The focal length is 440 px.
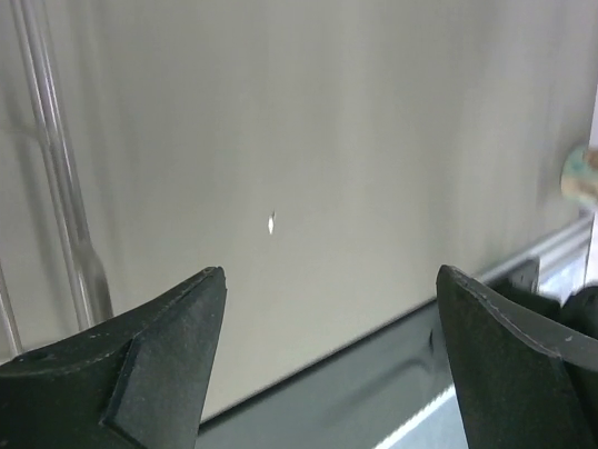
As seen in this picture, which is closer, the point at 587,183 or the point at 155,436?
the point at 155,436

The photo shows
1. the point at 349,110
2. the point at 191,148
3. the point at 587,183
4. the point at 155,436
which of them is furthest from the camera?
the point at 587,183

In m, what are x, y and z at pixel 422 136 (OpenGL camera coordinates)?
(0.105, 0.075, -0.361)

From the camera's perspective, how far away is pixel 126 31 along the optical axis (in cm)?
20.8

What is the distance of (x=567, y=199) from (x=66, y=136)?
622mm

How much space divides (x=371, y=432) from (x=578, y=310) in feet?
0.761

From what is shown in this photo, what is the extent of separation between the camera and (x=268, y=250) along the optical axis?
287mm

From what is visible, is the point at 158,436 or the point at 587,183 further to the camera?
the point at 587,183

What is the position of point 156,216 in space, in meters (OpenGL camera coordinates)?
(-0.076, 0.004, -0.236)

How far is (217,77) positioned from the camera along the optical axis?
0.240m

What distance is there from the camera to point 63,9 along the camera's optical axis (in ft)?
0.628

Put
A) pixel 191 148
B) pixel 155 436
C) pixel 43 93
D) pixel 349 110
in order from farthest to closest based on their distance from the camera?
pixel 349 110
pixel 191 148
pixel 43 93
pixel 155 436

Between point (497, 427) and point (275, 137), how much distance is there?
21.3 cm

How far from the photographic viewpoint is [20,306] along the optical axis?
206mm

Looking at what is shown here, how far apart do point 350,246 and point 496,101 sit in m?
0.228

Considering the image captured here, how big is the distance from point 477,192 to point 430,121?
11.6cm

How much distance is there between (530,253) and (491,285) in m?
0.109

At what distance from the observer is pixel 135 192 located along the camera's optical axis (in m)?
0.227

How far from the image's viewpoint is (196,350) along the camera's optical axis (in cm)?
12.1

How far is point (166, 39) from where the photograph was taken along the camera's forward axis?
0.219 metres

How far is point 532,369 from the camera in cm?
7.4

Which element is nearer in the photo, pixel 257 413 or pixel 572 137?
pixel 257 413

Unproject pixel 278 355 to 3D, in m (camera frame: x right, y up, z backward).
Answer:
(-0.014, -0.093, -0.312)
